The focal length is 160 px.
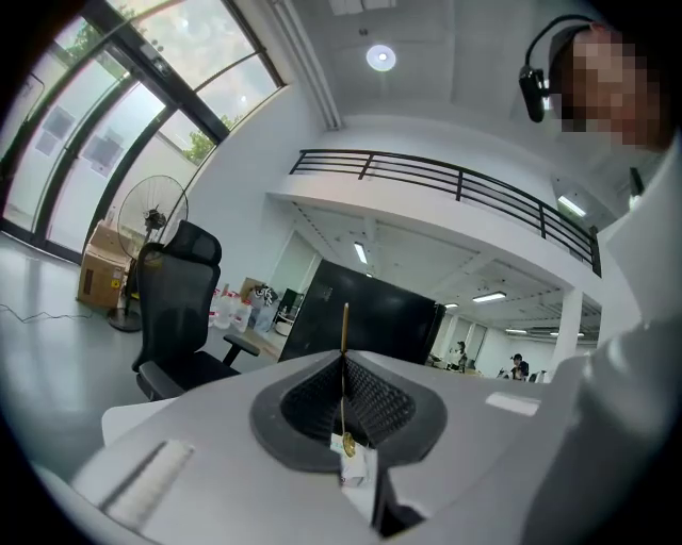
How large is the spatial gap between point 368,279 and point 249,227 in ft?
9.618

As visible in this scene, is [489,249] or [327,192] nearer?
[489,249]

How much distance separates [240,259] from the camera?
269.1 cm

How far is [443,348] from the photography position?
465.8 cm

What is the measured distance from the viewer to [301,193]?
8.081 ft

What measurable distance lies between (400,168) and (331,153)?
1.402 meters

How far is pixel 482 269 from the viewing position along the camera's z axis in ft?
7.796

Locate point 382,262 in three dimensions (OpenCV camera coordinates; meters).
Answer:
(1.156, -0.277, 4.358)

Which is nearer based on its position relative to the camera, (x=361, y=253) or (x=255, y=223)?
(x=255, y=223)

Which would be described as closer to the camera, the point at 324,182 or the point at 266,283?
the point at 324,182

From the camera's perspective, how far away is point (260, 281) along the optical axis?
10.788 feet

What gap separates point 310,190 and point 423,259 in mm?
2543

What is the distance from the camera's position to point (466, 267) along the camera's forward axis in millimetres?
2465

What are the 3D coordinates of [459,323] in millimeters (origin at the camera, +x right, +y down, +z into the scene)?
(4149, 1767, 4691)

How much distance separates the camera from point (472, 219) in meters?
1.578

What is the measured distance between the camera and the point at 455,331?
15.308 ft

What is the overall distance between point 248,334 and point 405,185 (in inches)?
138.30

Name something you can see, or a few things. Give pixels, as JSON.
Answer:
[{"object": "stick", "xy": [345, 326]}, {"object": "gold star", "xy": [345, 444]}]
